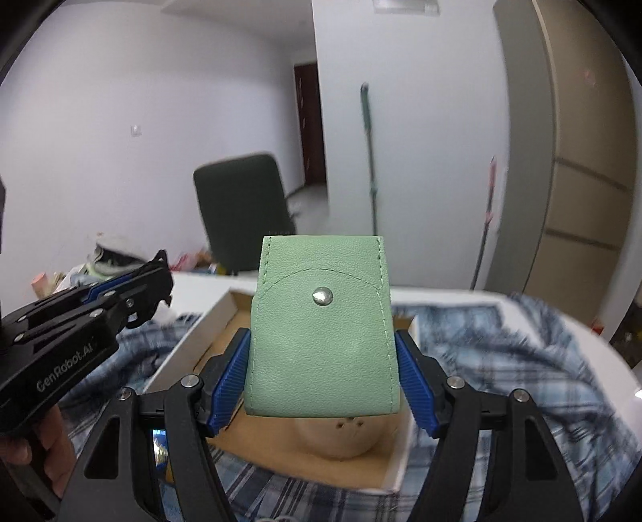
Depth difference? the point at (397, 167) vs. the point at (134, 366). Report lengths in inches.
Looks like 35.3 in.
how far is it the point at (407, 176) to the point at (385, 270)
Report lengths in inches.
approx 45.9 in
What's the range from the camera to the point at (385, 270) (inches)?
The point at (385, 270) sits about 5.0 in away.
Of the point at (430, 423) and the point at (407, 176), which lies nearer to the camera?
It's the point at (430, 423).
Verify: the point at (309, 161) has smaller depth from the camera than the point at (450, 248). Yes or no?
no
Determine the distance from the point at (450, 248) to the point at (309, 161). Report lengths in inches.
My estimate is 128.4 in.
